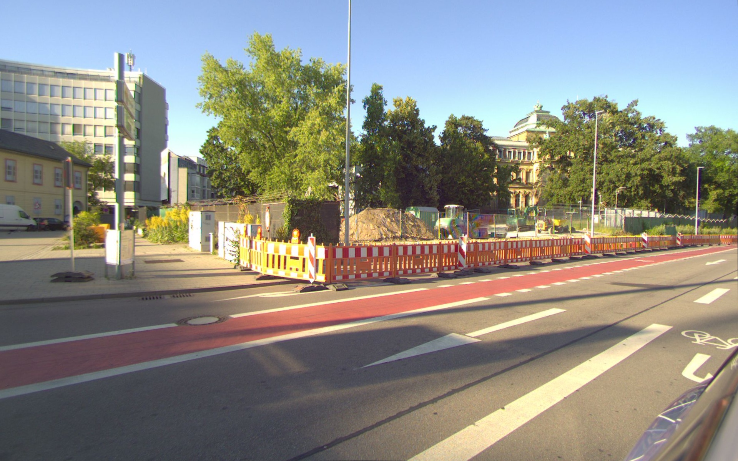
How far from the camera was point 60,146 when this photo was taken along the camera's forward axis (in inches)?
2182

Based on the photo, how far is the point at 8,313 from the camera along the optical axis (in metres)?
6.60

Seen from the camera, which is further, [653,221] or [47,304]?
[653,221]

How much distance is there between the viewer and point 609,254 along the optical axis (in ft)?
70.8

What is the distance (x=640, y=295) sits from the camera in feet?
28.0

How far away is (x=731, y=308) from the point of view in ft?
23.4

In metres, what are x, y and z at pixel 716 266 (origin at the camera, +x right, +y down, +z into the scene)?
(13.80, 1.51, 14.95)

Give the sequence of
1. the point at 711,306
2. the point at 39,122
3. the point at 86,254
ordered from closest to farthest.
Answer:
the point at 711,306 → the point at 86,254 → the point at 39,122

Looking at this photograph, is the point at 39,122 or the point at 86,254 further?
the point at 39,122

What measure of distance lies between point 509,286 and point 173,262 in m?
11.0

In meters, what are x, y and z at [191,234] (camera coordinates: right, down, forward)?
(-8.69, 0.38, 19.24)

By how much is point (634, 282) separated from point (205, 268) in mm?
12672

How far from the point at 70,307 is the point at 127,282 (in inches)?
92.2

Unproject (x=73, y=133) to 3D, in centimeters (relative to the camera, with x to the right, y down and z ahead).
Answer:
(-5258, -1610, 6919)

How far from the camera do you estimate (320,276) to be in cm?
998

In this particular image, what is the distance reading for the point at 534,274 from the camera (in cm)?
1263

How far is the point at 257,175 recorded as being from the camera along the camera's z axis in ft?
143

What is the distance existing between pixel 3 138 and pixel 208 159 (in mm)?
23242

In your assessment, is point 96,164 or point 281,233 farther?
point 96,164

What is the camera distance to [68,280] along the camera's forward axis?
373 inches

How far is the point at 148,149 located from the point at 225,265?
74.1 metres

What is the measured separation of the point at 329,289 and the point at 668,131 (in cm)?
7011

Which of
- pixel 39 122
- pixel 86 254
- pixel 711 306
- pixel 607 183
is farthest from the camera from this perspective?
pixel 39 122
